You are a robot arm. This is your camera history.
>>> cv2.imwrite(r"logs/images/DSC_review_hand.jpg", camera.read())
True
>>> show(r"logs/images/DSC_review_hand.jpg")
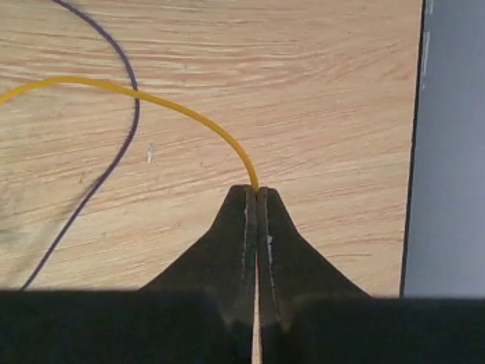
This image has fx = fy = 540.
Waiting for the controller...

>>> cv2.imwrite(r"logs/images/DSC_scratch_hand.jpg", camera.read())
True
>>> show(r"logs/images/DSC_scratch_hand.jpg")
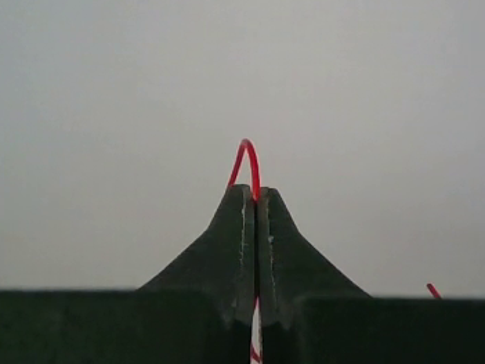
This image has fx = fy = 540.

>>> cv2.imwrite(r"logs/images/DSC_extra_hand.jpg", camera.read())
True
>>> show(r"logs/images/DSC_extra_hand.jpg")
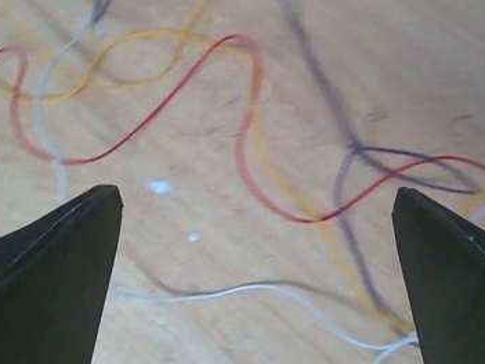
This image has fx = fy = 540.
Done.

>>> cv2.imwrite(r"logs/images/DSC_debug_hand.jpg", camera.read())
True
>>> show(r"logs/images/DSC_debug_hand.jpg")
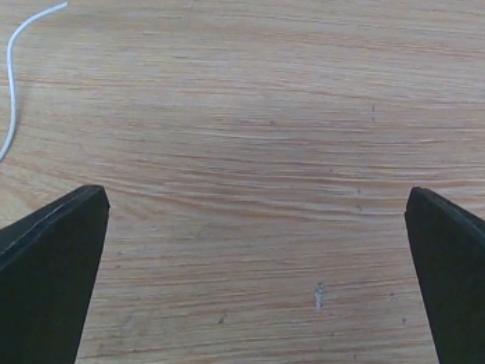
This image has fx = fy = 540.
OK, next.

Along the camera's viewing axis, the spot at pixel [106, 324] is 196 millimeters out.
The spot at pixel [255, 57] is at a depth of 247 millimeters.
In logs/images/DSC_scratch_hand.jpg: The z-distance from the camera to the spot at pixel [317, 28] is 593 millimeters.
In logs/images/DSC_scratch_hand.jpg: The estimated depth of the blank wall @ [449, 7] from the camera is 544 millimeters.
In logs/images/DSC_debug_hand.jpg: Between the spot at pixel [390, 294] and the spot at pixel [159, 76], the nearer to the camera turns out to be the spot at pixel [390, 294].
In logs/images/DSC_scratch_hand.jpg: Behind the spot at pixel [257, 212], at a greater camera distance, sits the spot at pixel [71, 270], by 680 millimeters.
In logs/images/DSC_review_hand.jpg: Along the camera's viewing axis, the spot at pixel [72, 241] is 257 millimeters out.
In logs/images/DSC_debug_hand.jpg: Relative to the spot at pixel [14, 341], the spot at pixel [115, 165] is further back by 121 millimeters.
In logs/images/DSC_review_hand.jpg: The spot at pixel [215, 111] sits 291 millimeters from the camera.
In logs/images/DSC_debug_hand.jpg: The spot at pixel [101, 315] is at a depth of 197 millimeters.
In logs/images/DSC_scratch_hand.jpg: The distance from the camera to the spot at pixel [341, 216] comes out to 652 millimeters.
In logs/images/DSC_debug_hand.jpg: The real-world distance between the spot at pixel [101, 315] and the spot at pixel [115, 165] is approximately 59 millimeters.
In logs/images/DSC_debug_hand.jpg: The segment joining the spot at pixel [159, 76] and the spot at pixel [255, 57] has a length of 44 millimeters.
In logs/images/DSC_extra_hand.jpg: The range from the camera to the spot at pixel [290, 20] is 308 millimeters.
